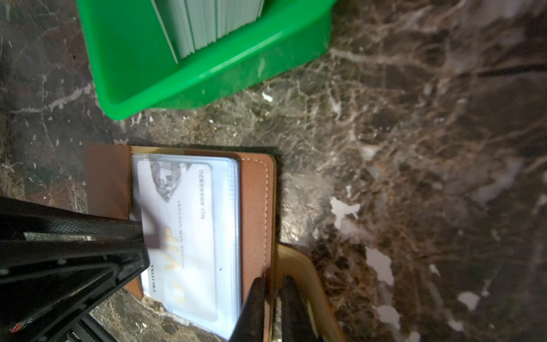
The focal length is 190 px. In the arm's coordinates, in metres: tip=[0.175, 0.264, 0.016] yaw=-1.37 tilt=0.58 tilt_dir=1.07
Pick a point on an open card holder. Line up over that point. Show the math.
Open card holder: pixel (254, 207)
Where the gripper would land: (270, 286)
Offset right in the picture ≈ -0.007 m
Offset up in the picture ≈ 0.037 m
Picture right, in the arm's axes = (cos(yaw), sin(yaw)) = (cos(-1.37), sin(-1.37)) = (0.199, -0.980)
Picture up, in the arm's axes = (-sin(yaw), cos(yaw)) = (0.980, 0.199)
Move = offset right × picture right + offset up × picture up = -0.007 × (0.199, -0.980) + 0.037 × (0.980, 0.199) = (0.035, 0.014) m
New position = tip + move = (0.175, 0.264) + (0.035, 0.014) = (0.210, 0.278) m
Length of the move = √(0.035² + 0.014²) = 0.038 m
Lined up already (within 0.02 m)? 0.038 ≥ 0.02, so no
